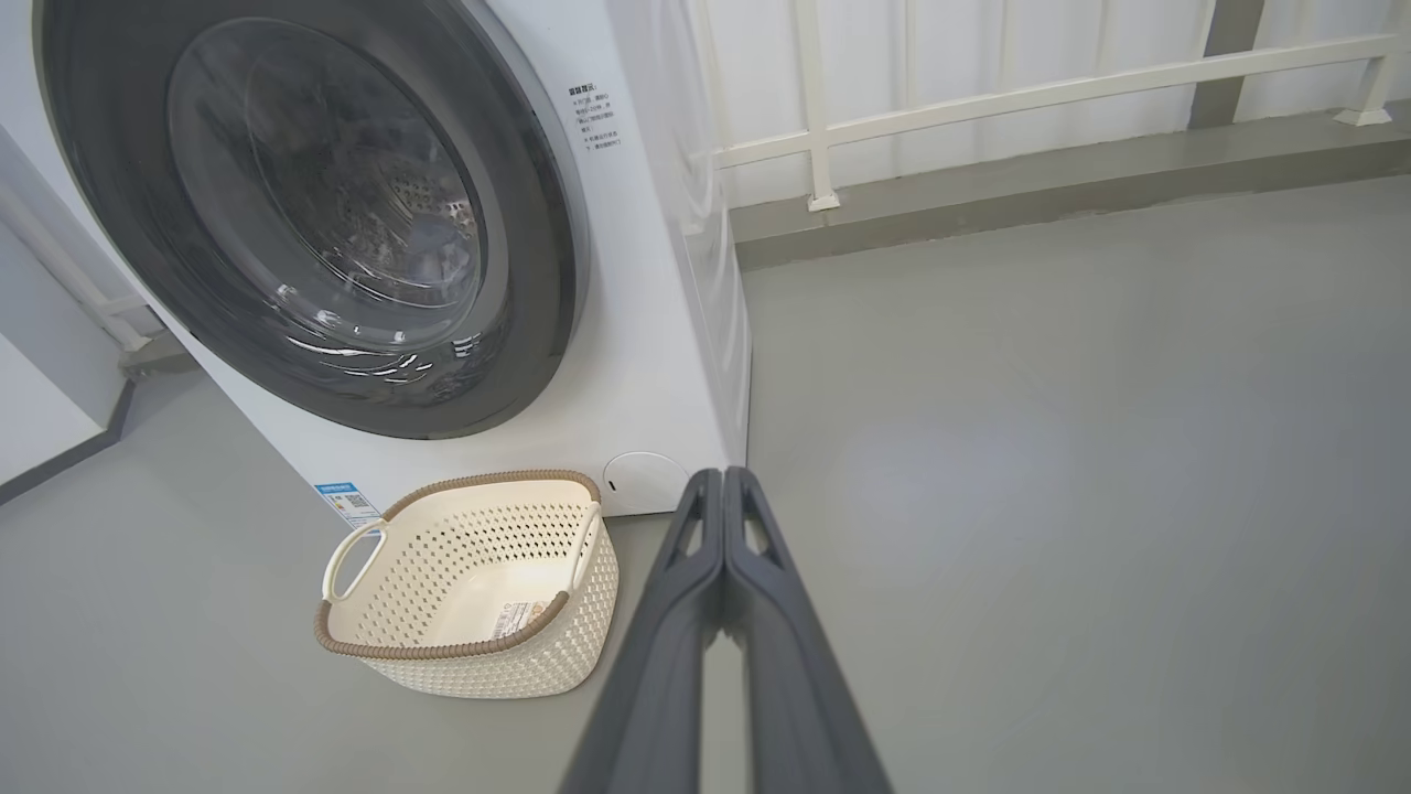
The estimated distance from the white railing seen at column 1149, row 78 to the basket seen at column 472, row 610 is 146.0 cm.
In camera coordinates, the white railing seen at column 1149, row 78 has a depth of 100.3 cm.
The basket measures 29.3 cm across.
